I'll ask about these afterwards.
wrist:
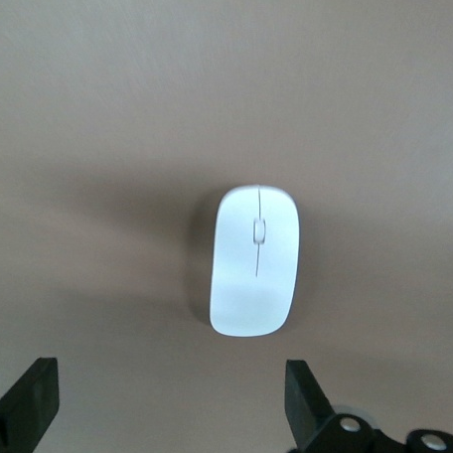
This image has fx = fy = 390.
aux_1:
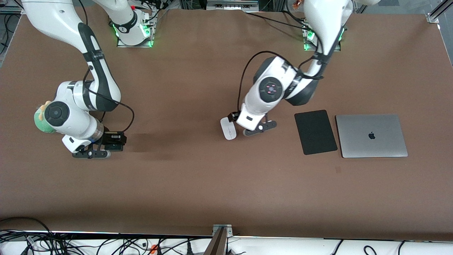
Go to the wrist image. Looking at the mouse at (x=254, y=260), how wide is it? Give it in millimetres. 59
